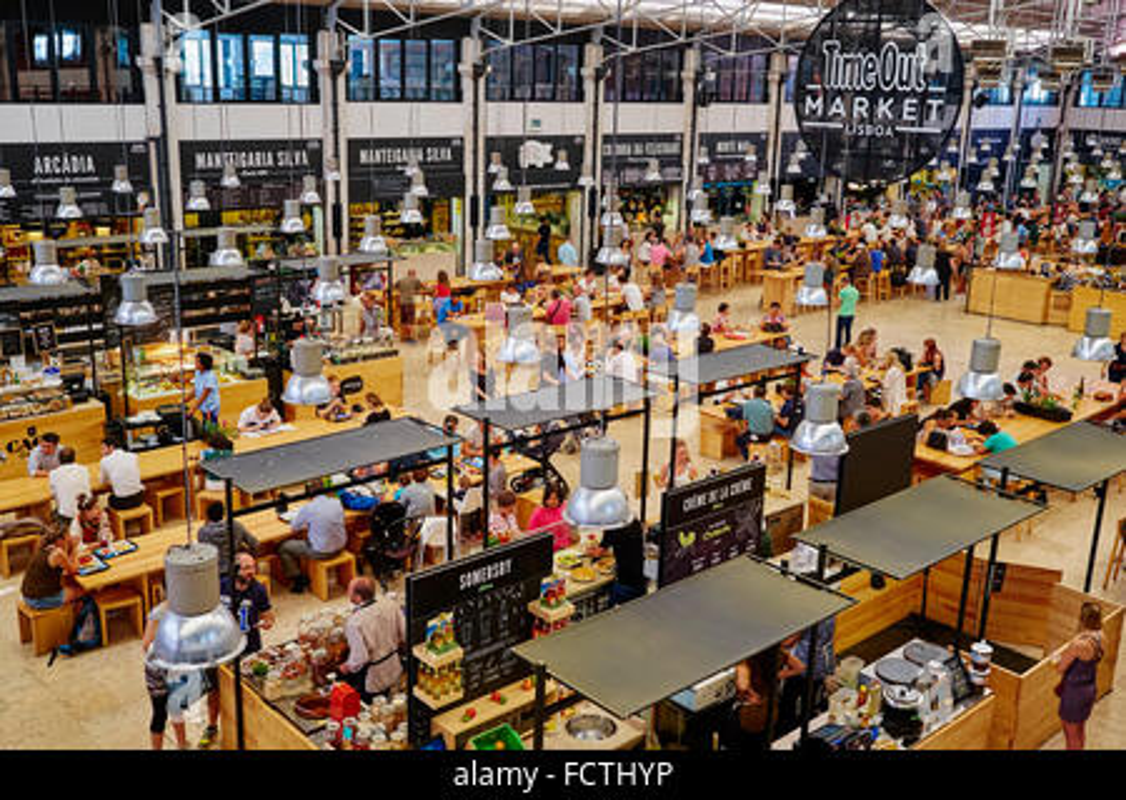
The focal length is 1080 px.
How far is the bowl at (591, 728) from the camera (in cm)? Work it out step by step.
Edges: (565, 726), (618, 729)
Real size ≈ 32.2 cm
Size in the image = √((618 - 565)² + (729 - 726)²) = 53 px
Depth = focal length · real size / size in the image = 1080 · 32.2 / 53 = 656.2 cm
